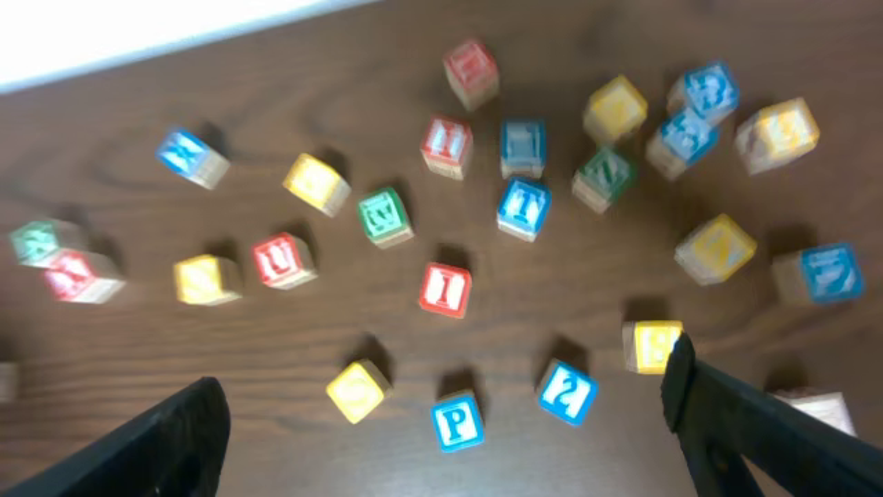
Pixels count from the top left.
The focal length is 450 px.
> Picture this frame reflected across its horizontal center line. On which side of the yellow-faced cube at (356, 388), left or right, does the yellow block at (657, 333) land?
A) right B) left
A) right
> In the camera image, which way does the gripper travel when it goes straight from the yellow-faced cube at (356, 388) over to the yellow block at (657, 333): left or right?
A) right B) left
A) right
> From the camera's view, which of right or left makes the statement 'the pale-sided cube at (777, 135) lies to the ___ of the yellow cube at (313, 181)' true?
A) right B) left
A) right
